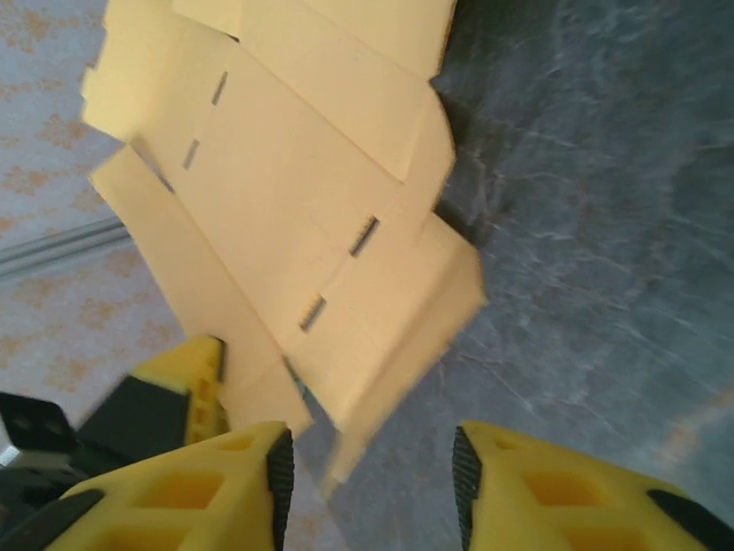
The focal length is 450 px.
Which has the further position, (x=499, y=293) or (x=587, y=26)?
(x=499, y=293)

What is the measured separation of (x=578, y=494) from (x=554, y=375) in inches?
3.89

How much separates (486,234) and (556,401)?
67mm

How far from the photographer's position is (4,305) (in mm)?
644

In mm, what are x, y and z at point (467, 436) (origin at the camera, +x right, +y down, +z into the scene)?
(17, 30, 82)

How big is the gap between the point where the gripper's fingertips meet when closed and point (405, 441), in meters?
0.214

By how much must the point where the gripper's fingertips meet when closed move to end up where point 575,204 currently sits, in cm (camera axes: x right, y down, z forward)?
(5.9, -5.5, 3.6)

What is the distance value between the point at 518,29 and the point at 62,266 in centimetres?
77.5

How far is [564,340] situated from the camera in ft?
0.498

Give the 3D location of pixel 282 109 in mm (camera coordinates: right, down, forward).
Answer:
(-46, -84, 231)

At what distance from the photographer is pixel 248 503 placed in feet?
0.209

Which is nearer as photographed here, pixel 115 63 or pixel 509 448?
pixel 509 448

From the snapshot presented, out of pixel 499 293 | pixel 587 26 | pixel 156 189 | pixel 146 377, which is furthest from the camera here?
pixel 156 189

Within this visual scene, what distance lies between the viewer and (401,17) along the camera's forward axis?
157mm

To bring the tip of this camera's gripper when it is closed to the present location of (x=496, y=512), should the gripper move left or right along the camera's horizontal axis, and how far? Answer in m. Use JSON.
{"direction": "right", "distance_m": 0.018}

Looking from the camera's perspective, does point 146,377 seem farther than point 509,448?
Yes

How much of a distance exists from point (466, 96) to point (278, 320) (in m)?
0.134

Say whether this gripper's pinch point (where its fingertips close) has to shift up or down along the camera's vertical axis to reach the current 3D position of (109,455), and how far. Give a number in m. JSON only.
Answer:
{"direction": "down", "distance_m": 0.044}

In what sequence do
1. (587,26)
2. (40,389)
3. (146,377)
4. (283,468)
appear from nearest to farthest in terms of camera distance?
1. (283,468)
2. (587,26)
3. (146,377)
4. (40,389)

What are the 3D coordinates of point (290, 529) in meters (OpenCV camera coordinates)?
(-0.111, 0.353, 0.609)

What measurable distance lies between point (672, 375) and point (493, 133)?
0.289 ft

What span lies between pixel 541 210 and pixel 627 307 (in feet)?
0.123

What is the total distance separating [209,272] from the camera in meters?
0.250

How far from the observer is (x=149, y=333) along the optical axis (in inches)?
27.10

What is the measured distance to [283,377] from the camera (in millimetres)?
209

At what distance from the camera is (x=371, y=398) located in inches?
7.49

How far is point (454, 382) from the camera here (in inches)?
8.56
